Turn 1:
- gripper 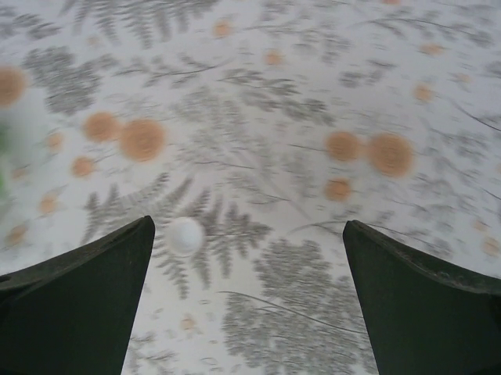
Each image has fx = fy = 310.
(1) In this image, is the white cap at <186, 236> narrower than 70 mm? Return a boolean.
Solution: true
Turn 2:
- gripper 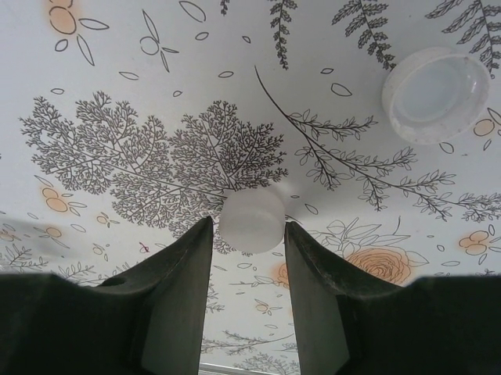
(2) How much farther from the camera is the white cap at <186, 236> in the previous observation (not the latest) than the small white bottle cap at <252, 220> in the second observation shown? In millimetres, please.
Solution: 115 mm
